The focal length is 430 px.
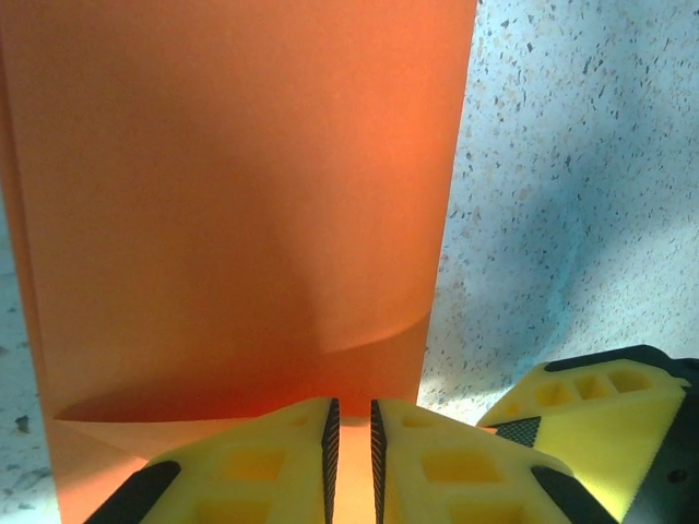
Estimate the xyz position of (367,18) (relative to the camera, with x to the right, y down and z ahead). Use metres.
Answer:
(0.004, -0.052, 0.090)

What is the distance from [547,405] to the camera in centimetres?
14.2

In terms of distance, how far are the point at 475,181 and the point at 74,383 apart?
11.2 cm

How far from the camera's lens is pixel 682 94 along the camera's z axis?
0.197 metres

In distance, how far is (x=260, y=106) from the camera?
82 mm

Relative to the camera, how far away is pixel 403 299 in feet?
0.404

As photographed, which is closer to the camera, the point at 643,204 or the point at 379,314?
the point at 379,314

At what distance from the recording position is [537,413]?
131 mm

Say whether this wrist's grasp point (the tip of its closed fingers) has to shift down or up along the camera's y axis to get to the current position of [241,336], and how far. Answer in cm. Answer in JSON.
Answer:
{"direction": "up", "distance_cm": 1.7}

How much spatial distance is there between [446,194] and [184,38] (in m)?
0.077

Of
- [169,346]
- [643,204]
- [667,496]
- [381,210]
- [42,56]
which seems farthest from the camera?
[643,204]

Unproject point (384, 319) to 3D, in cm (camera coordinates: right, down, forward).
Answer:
(1.0, 1.6, 12.1)

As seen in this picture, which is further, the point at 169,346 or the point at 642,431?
the point at 642,431

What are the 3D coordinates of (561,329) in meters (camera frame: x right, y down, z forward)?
(0.099, 0.032, 0.196)

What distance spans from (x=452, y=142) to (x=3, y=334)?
0.352 ft

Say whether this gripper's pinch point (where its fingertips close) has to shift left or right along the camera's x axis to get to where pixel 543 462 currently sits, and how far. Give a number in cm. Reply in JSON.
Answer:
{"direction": "right", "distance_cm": 2.8}

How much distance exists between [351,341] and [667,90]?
0.186 meters

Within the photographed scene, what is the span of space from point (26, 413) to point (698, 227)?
13.79 inches

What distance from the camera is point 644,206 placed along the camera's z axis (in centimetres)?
21.1

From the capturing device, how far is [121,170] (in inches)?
2.83

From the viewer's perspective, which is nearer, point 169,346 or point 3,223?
point 3,223

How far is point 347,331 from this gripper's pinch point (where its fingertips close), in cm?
2.6

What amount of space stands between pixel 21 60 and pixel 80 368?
51mm

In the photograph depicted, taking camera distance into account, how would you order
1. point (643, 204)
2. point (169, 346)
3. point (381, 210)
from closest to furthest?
point (169, 346), point (381, 210), point (643, 204)

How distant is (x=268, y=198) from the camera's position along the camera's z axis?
89 mm

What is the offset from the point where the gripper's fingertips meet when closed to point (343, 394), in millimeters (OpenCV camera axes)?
(-3, 4, 29)

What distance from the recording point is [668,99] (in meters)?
0.191
